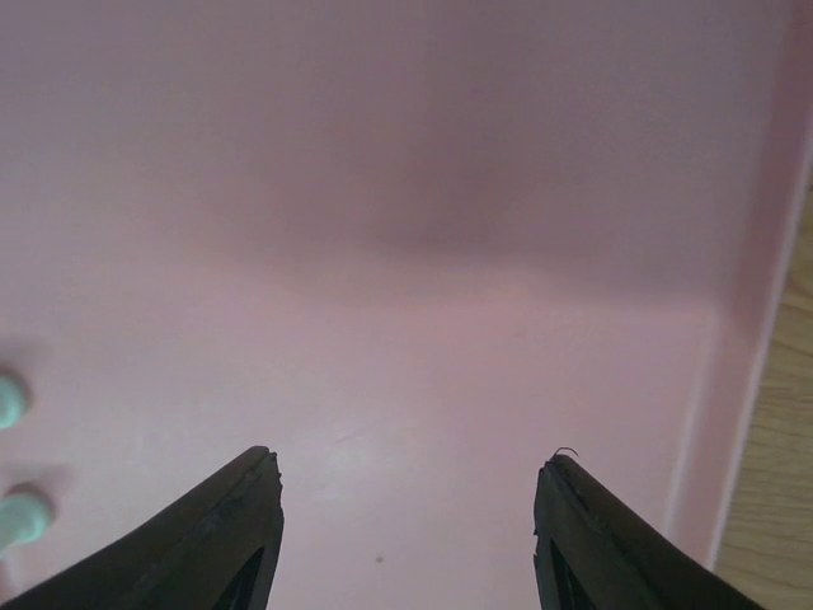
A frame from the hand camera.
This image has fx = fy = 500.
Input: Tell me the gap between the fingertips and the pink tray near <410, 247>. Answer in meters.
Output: 0.057 m
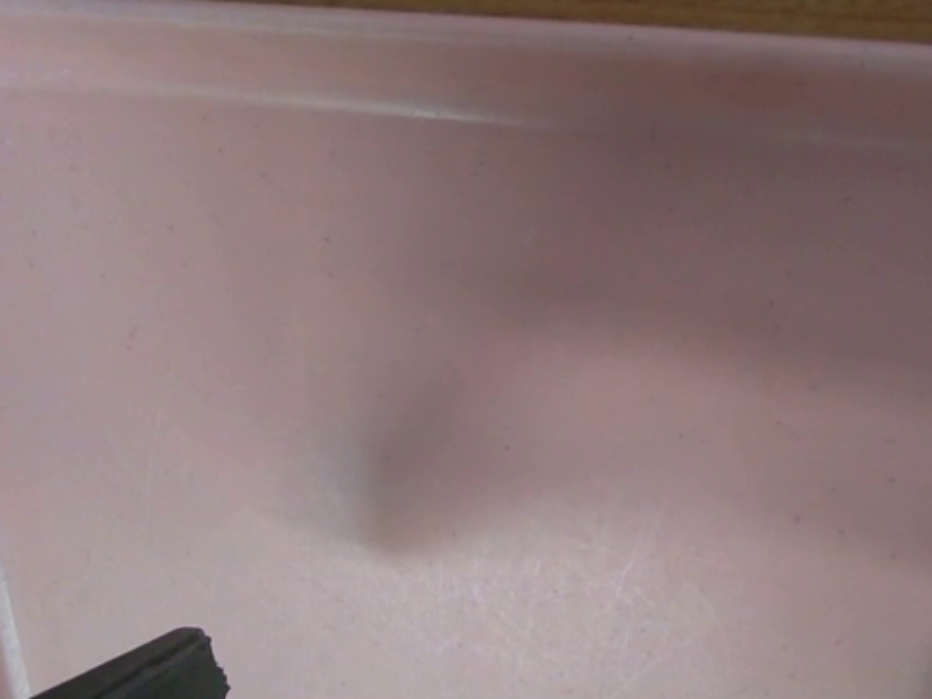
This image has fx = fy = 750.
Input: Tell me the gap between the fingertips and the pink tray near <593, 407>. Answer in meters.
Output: 0.036 m
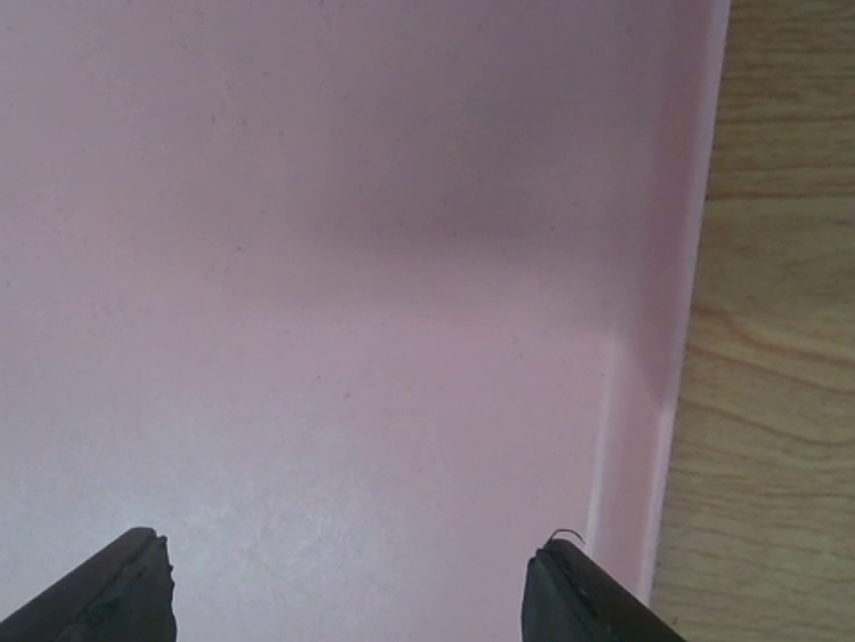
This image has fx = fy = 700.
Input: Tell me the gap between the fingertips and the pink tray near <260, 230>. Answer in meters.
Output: 0.064 m
